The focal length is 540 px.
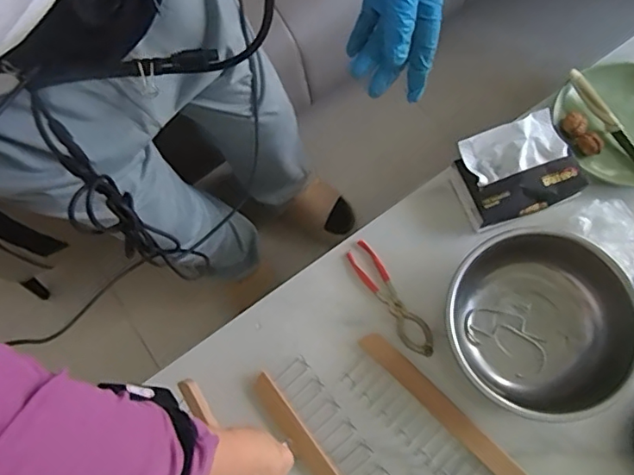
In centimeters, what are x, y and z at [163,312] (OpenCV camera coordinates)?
(-32.9, 16.1, 117.9)

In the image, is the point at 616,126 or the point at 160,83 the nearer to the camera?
the point at 160,83

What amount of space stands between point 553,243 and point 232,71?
45.1 centimetres

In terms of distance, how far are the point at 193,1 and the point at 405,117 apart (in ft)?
2.578

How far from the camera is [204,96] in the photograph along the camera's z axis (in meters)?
0.638

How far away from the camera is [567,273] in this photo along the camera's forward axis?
693mm

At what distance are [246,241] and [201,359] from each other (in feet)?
1.204

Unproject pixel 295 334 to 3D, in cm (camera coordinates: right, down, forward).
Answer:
(-2.8, 13.0, 73.3)

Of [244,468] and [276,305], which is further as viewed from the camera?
[276,305]

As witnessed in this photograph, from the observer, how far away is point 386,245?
2.465ft

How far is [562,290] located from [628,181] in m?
0.189

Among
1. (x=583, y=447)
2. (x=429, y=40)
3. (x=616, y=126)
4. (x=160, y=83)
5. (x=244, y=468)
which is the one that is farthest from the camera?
(x=616, y=126)

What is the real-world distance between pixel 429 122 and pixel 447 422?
769mm

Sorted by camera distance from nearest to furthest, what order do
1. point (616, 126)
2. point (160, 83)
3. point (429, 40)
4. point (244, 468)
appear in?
point (429, 40), point (244, 468), point (160, 83), point (616, 126)

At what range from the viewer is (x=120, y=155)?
0.573 meters

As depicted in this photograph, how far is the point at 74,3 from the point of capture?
368 mm

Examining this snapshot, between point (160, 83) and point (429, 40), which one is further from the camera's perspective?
point (160, 83)

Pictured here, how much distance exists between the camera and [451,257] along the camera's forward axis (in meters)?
0.725

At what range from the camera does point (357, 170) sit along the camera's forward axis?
1.293 m

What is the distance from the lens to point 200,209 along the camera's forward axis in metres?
0.826

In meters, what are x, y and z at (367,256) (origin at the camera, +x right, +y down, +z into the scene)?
(0.071, 0.026, 0.751)

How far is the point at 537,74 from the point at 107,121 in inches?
44.31

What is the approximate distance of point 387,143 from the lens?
1284 mm
